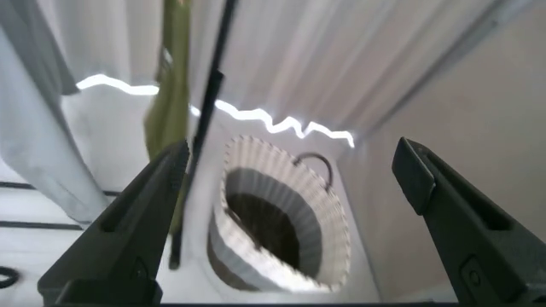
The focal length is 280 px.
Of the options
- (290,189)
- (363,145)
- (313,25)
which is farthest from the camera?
(363,145)

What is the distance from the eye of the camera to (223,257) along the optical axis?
0.888 metres

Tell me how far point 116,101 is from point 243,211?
33.06 inches

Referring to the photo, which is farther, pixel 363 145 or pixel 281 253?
pixel 363 145

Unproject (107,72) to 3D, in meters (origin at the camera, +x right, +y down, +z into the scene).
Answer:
(-0.821, -0.399, 1.341)

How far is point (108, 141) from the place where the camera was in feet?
3.928

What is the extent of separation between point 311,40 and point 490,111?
775mm

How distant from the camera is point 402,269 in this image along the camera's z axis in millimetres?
1167

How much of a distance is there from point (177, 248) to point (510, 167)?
119.7cm

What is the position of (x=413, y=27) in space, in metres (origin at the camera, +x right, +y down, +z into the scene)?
(0.650, -0.583, 1.258)

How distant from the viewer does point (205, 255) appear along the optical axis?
1.064 m

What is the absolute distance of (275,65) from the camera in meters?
1.368

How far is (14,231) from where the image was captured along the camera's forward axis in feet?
2.893

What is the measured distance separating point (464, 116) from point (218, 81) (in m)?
1.005

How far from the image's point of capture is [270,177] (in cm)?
101.5

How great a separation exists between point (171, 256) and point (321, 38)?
1121 mm

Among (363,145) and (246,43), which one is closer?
(246,43)

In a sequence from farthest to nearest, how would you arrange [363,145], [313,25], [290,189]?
[363,145] → [313,25] → [290,189]

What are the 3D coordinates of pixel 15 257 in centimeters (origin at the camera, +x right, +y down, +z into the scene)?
(-81.7, 33.0, 84.7)

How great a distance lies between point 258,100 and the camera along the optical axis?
155.5 cm

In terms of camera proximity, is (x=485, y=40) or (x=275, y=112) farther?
(x=275, y=112)

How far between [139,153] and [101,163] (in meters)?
0.156

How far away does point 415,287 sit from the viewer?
1102mm
